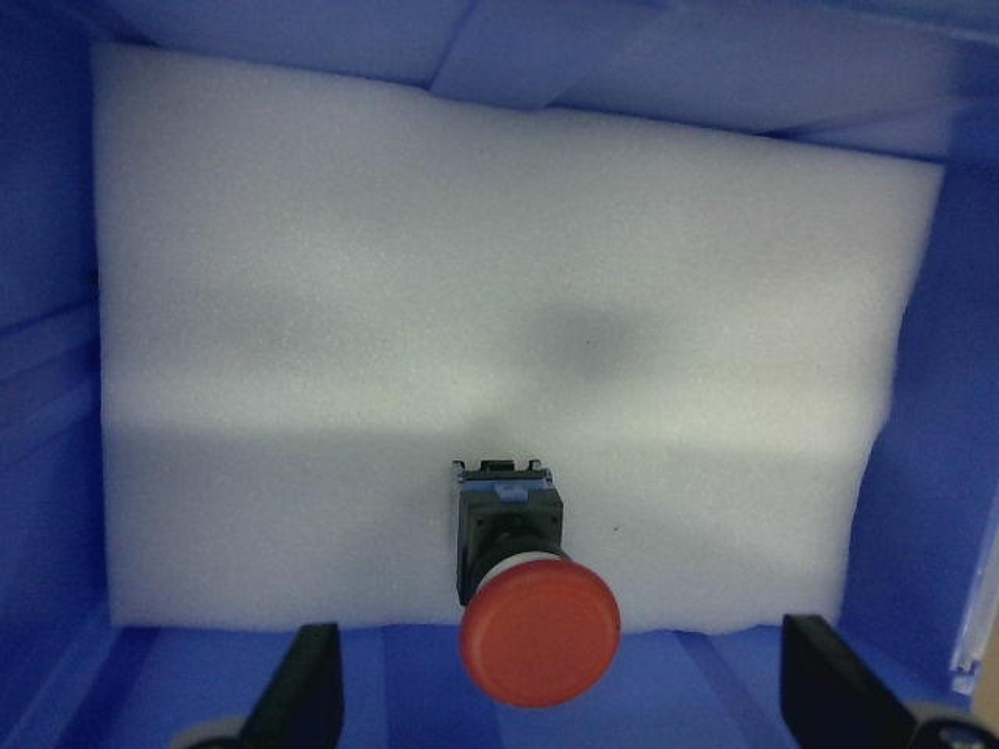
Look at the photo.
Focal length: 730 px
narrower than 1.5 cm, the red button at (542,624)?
No

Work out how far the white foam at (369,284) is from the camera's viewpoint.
22.1 cm

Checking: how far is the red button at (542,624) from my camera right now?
16.7 cm

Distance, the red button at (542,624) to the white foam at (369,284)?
11.2 cm

